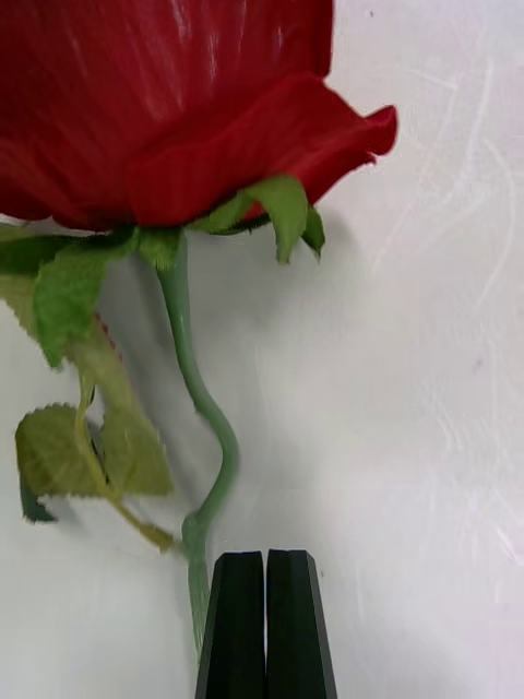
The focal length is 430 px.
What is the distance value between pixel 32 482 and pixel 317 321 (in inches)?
3.58

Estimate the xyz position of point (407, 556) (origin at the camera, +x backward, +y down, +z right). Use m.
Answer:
(-0.114, 0.055, 0.041)

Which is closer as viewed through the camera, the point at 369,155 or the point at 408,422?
the point at 369,155

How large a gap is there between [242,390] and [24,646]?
116 mm

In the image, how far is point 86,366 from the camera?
0.08 m

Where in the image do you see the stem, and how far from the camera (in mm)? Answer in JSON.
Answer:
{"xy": [225, 478], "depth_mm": 119}

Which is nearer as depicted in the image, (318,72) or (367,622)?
(318,72)

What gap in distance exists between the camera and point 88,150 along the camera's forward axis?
0.06m

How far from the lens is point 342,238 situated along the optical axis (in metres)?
0.11

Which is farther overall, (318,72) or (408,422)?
(408,422)

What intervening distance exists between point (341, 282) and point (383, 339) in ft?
0.06

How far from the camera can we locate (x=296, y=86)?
56mm

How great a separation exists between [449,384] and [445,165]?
2.09 inches

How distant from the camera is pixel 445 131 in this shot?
0.10 meters

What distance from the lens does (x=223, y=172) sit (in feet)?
0.22

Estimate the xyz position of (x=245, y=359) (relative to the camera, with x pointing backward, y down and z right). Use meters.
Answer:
(-0.116, 0.002, -0.003)

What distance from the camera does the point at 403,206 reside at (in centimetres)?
10.4

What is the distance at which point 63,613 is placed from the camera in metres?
0.14
